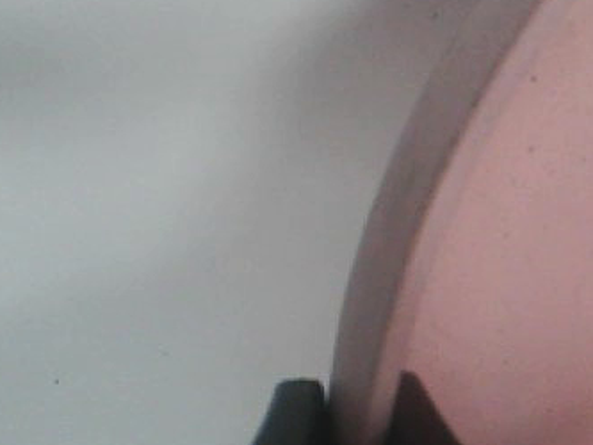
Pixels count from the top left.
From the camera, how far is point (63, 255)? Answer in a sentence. Relative to the camera, point (63, 255) sits at a depth of 0.179 m.
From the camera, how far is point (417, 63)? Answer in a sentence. Relative to the camera, point (417, 63) sits at a depth of 0.199 m.
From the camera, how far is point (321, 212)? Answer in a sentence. Relative to the camera, point (321, 212) sits at a depth of 0.201 m.
